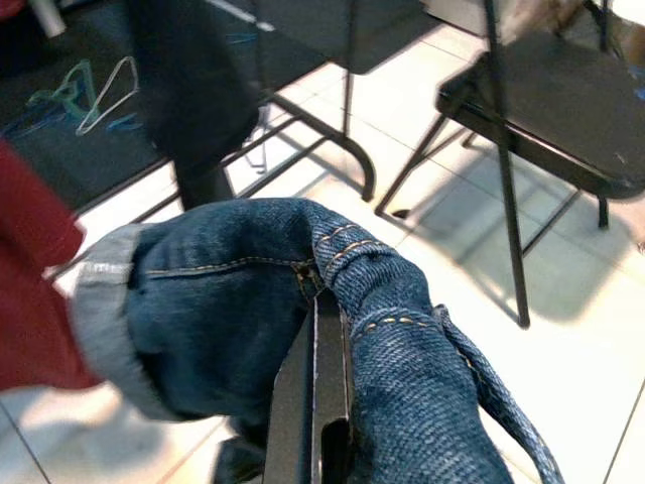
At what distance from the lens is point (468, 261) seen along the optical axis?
0.955 meters

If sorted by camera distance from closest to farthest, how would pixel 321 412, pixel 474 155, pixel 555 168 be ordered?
pixel 321 412, pixel 555 168, pixel 474 155

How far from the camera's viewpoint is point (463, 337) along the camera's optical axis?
8.6 centimetres

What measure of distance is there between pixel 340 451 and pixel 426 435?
0.014 m

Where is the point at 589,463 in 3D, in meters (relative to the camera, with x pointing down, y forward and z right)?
(0.381, 0.720, 0.452)

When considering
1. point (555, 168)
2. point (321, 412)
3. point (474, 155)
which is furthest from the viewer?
point (474, 155)

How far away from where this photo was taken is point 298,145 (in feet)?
3.778

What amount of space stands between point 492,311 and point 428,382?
2.923ft

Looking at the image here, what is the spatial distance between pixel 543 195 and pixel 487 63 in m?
0.614

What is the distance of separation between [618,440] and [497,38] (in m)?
0.709

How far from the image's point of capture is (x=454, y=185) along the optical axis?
3.626ft

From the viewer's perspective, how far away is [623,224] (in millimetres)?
1015

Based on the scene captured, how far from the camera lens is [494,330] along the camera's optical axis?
33.79 inches

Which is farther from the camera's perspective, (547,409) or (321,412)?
(547,409)

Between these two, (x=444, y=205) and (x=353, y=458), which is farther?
(x=444, y=205)

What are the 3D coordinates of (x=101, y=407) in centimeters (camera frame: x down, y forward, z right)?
(30.1, 75.4, -41.3)

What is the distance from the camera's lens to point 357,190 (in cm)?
106.8

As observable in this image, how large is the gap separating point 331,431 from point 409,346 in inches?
0.81

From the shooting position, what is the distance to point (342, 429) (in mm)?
62

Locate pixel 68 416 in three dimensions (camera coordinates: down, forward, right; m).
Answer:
(0.314, 0.746, -0.468)

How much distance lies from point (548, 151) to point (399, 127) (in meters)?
0.630

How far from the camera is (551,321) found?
34.51 inches

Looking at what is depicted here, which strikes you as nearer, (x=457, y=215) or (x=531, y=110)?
(x=531, y=110)
